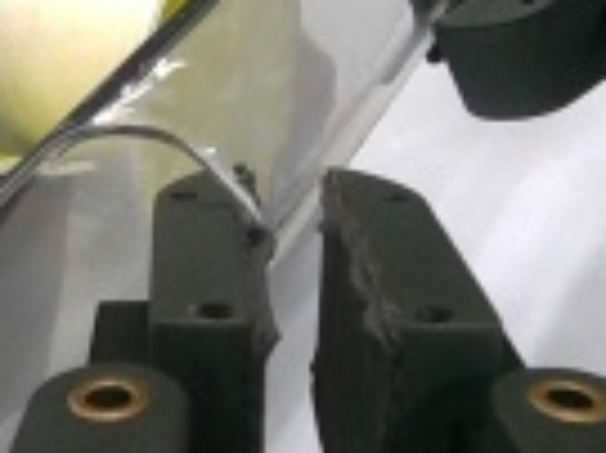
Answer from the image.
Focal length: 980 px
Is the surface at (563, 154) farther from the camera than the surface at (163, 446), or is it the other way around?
the surface at (563, 154)
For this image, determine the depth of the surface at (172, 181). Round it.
10 cm
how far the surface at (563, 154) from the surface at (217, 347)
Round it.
19 cm
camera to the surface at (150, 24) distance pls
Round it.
12 cm
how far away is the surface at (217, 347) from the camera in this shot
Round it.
8 cm
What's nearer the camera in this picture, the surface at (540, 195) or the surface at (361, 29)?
the surface at (361, 29)
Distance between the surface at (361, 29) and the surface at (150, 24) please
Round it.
3 cm
